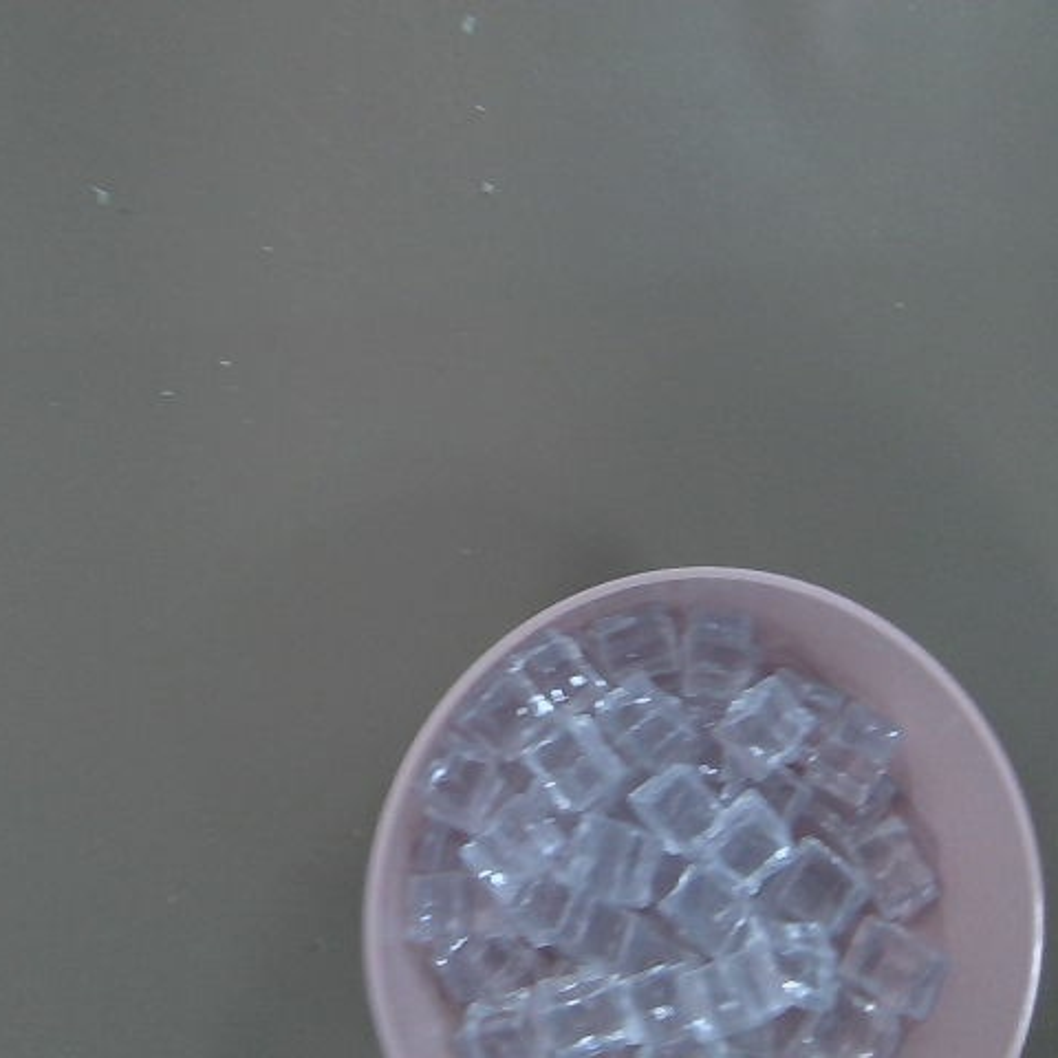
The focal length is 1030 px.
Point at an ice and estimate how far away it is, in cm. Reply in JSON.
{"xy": [889, 964], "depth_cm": 33.4}
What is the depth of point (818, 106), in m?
0.429
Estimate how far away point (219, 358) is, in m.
0.402
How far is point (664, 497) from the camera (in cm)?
40.6
